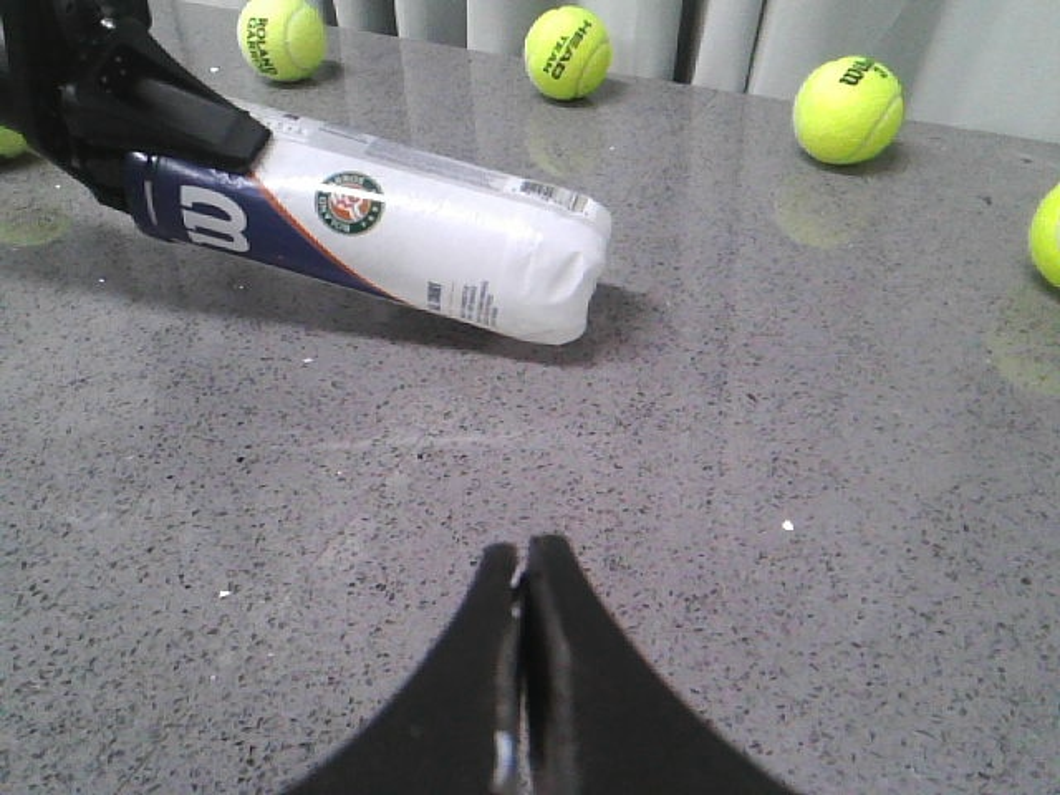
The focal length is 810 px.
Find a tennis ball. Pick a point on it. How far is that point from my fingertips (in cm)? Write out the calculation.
Where the fingertips would meet: pixel (545, 602), depth ≈ 11.7 cm
Tennis ball: pixel (848, 111), depth ≈ 50.8 cm
Ahead = object depth - fingertip depth = 50.8 - 11.7 = 39.1 cm
Right of the fingertips ≈ 19.7 cm
Down from the fingertips ≈ -19.7 cm
Distance = sqrt(ahead^2 + right^2 + down^2) = sqrt(39.1^2 + 19.7^2 + (-19.7)^2) = 48.0 cm
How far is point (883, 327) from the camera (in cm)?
40.9
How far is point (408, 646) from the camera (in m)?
0.275
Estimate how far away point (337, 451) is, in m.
0.345
